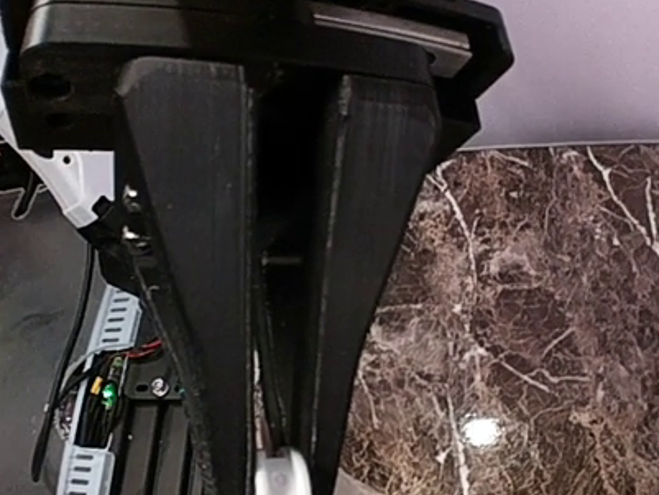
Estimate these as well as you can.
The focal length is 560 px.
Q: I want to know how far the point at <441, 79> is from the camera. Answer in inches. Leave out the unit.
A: 4.6
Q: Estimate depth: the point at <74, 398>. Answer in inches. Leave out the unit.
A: 17.4
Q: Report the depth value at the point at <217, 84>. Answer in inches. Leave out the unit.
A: 3.2
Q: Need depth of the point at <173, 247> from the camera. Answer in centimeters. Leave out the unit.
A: 8.1
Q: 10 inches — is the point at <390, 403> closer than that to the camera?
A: No.
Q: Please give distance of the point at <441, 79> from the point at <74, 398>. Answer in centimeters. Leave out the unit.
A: 43.9
